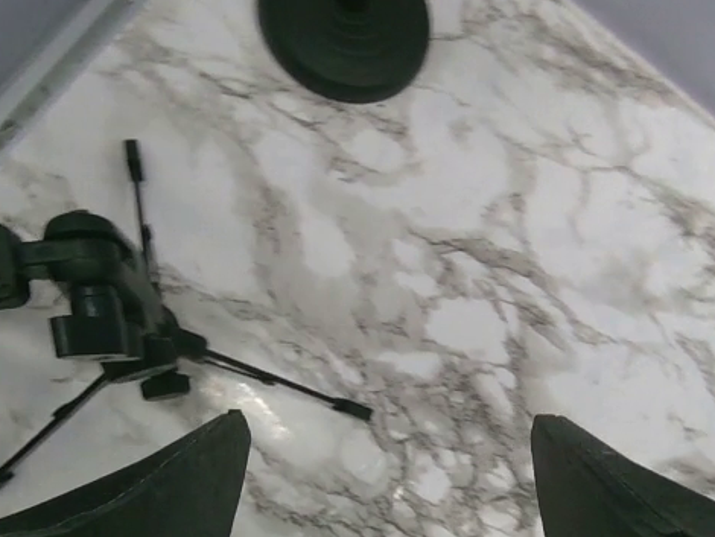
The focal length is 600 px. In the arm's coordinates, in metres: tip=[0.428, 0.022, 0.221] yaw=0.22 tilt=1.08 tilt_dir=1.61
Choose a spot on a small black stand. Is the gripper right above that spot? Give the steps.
Small black stand: at (352, 40)
Where the gripper would land: (291, 447)
Offset right in the picture ≈ 0.023 m
Offset up in the picture ≈ 0.244 m
Picture right, in the arm's axes = (cos(yaw), sin(yaw)) = (cos(0.22), sin(0.22)) = (0.976, 0.218)
Picture up, in the arm's axes = (-sin(yaw), cos(yaw)) = (-0.218, 0.976)
Move = offset right · picture right + offset up · picture up = 0.023 · (0.976, 0.218) + 0.244 · (-0.218, 0.976) = (-0.031, 0.243) m
New position = tip + move = (0.428, 0.022) + (-0.031, 0.243) = (0.397, 0.265) m
Length of the move = √((-0.031)² + 0.243²) = 0.245 m
Lined up (within 0.02 m)? 0.245 ≥ 0.02, so no
